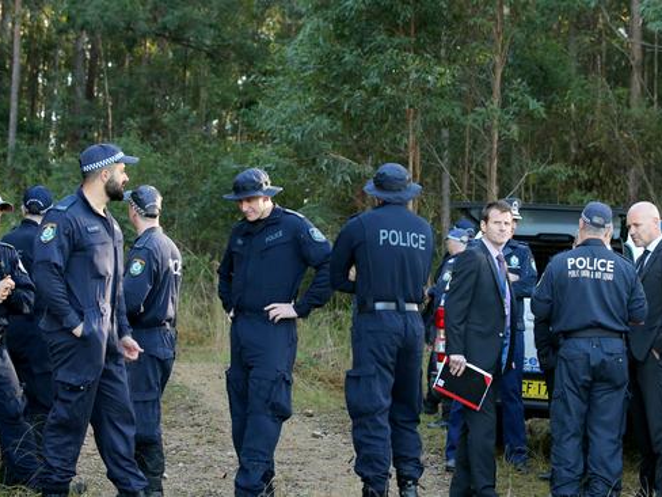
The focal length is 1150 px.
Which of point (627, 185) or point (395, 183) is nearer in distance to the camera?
point (395, 183)

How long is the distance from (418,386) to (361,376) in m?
0.43

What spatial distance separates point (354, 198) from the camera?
62.8 feet

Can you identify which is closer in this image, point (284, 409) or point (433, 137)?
point (284, 409)

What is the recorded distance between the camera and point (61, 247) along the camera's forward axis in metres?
6.17

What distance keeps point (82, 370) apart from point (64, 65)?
3758cm

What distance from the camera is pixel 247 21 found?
3405cm

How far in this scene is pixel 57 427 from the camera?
245 inches

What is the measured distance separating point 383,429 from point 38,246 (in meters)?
2.31

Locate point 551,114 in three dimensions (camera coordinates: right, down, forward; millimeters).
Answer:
(4565, -2767, 23912)

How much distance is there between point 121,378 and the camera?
6.46 meters

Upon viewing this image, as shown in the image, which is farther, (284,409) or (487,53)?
(487,53)

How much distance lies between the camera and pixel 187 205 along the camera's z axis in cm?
2168

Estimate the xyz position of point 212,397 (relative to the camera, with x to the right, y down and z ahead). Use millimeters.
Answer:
(-1197, 1498, 11627)

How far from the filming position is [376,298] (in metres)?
6.96

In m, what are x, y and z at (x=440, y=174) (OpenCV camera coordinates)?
(2.17, -1.47, 22.92)

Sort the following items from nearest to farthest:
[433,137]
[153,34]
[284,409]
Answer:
[284,409]
[433,137]
[153,34]

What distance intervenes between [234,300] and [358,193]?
1187cm

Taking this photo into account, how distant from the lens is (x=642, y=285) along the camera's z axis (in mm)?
7752

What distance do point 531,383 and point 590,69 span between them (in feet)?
70.7

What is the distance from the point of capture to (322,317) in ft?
51.4

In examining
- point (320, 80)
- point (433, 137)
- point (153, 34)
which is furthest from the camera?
point (153, 34)

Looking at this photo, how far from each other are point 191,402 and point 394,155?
791cm
